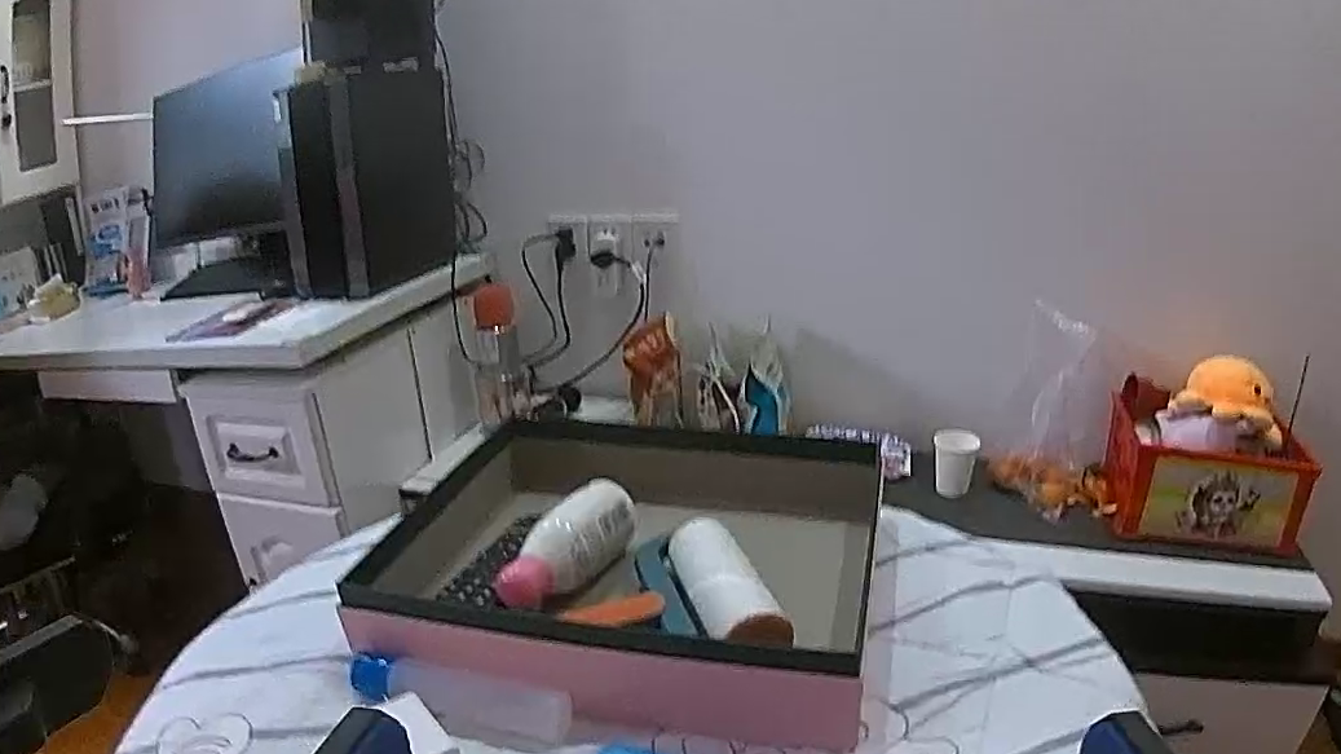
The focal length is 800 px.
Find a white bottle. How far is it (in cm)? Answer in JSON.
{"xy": [585, 532], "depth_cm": 46.6}
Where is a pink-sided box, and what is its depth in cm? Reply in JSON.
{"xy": [801, 502], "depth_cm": 56.0}
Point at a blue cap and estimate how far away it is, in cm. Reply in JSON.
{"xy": [369, 671], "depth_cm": 38.2}
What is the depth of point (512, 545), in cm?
50.0
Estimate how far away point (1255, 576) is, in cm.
100.2
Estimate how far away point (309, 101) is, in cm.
98.4
